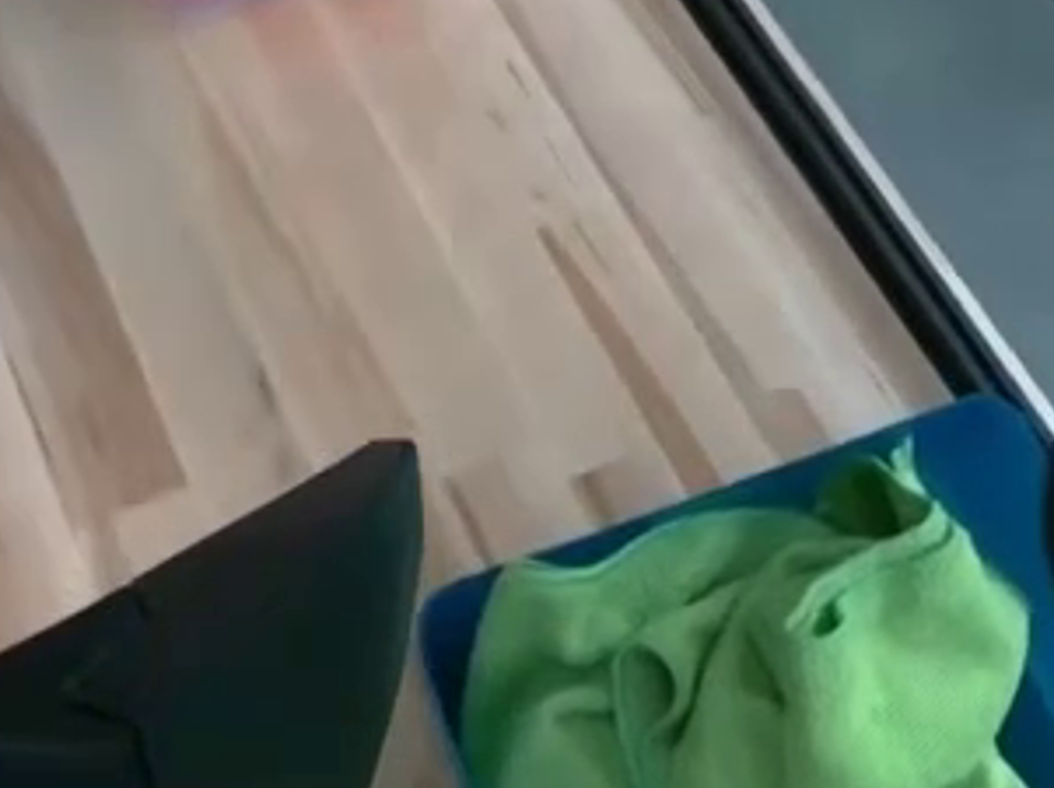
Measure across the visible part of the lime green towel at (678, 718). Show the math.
True size ≈ 18.4 cm
Endpoints: (463, 744), (1016, 679)
Size in the image = √((1016 − 463)² + (744 − 679)²) = 557 px
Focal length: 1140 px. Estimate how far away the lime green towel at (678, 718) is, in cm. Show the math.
Depth = focal length × true size / size in the image = 1140 × 18.4 / 557 = 37.7 cm
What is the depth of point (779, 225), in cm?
56.1
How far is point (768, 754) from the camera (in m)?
0.353
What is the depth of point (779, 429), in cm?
50.8
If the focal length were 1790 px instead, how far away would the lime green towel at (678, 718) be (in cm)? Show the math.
Depth = focal length × true size / size in the image = 1790 × 18.4 / 557 = 59.1 cm
